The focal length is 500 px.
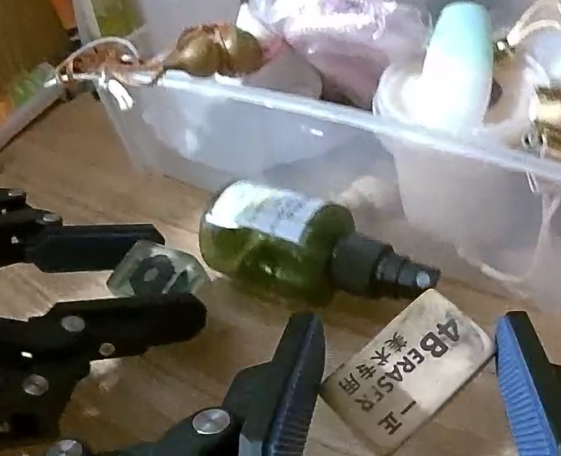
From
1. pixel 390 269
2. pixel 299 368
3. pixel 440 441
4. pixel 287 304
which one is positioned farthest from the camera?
pixel 287 304

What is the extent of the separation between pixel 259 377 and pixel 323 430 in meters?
0.08

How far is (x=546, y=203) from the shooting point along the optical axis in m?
0.13

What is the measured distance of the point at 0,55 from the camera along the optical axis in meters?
0.42

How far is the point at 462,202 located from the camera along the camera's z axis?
0.516ft

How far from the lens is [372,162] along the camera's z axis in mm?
171

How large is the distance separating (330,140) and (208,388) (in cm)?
10.5

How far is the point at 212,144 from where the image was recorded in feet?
0.76

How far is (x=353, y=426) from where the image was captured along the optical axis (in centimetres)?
11.0

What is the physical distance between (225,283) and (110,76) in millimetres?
112

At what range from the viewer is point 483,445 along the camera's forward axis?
14.5 centimetres

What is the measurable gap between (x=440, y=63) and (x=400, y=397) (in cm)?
11.5

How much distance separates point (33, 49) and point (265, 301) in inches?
15.89

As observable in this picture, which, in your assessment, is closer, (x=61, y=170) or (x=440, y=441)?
(x=440, y=441)

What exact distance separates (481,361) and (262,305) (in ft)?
0.38

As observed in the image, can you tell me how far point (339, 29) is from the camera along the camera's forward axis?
0.19 meters

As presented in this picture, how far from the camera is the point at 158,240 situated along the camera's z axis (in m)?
0.20

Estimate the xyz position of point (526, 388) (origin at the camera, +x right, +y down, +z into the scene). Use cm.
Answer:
(4.6, 3.2, 8.5)

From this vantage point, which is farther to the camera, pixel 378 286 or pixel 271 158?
pixel 271 158

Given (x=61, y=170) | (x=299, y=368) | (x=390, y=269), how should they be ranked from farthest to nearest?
(x=61, y=170) → (x=390, y=269) → (x=299, y=368)

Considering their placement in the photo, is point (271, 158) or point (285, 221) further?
point (271, 158)

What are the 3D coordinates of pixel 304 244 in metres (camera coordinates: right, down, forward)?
(0.008, 0.006, 0.181)

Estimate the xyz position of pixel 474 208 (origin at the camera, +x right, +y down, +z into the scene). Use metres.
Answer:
(0.063, -0.006, 0.156)
